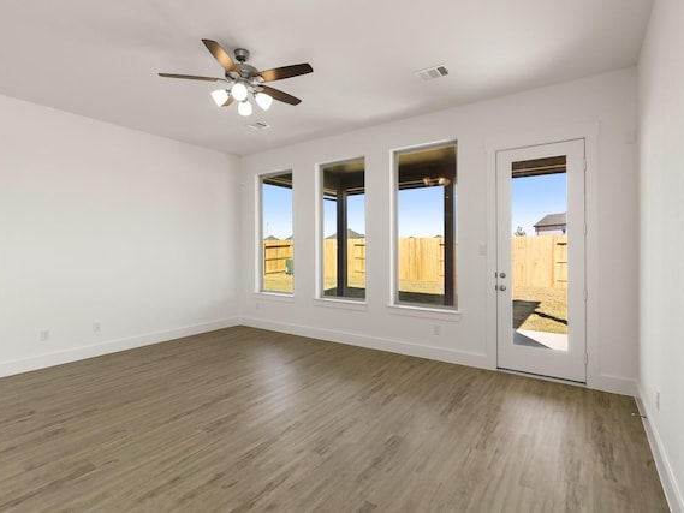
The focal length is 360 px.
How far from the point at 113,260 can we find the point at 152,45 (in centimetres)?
303

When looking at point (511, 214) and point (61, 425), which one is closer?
point (61, 425)

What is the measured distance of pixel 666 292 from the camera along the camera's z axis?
220 centimetres

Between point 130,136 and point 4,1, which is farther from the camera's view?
point 130,136

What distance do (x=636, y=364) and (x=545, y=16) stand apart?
9.98 feet

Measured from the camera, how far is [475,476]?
7.23 feet

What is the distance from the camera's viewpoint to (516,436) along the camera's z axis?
8.74 feet

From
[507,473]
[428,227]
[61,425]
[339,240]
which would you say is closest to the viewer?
[507,473]

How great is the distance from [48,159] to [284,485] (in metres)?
4.50

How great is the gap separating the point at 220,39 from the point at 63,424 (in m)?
3.28

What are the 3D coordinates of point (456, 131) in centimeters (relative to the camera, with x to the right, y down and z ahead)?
(134, -147, 433)

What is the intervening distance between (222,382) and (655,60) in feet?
14.5

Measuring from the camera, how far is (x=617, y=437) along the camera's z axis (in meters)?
2.64

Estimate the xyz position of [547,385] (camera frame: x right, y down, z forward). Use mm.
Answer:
(2033, 1276, 3658)

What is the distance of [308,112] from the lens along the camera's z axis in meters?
4.39

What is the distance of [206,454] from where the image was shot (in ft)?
7.88

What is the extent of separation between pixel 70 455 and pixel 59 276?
2722 mm

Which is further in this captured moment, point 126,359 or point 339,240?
point 339,240

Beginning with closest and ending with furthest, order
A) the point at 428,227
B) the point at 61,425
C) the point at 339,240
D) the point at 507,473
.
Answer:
the point at 507,473 → the point at 61,425 → the point at 428,227 → the point at 339,240

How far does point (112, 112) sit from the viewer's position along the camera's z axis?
432 centimetres

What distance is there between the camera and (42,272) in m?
4.15

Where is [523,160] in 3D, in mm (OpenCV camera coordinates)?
(1924, -1022, 3915)

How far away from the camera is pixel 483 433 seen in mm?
2714
